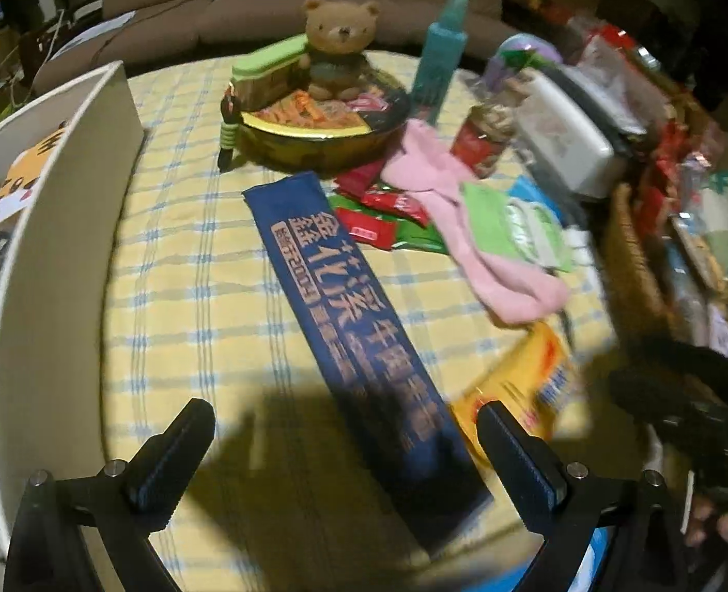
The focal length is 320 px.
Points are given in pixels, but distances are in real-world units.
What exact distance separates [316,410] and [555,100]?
0.409 m

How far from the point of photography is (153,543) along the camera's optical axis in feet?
0.371

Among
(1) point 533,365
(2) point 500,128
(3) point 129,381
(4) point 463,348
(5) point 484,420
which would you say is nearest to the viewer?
(5) point 484,420

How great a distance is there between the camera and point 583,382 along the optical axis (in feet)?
0.690

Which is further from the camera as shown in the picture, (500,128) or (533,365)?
(500,128)

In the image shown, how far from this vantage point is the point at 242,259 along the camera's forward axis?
20.5cm

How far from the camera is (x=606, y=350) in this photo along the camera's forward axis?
225mm

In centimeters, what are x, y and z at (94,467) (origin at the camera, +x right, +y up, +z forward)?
(-15.3, -9.7, 11.2)

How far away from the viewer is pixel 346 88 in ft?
0.739

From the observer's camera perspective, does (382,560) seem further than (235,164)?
No

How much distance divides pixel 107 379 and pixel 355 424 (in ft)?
0.531

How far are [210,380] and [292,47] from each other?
258mm

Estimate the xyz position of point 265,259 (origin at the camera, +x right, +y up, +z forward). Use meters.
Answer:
(-0.066, 0.025, 0.208)

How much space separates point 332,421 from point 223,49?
38.05 inches

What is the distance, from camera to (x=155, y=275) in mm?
187

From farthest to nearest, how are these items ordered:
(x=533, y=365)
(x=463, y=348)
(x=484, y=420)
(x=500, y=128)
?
(x=500, y=128) → (x=463, y=348) → (x=533, y=365) → (x=484, y=420)

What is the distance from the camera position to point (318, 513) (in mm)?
144

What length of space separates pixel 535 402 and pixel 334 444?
12.8 cm

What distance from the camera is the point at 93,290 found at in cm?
15.6

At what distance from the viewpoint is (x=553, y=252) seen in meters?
0.255

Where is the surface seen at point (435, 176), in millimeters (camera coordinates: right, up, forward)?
(64, 106, 263)

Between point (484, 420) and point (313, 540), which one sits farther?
point (313, 540)

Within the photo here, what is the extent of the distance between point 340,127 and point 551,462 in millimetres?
233
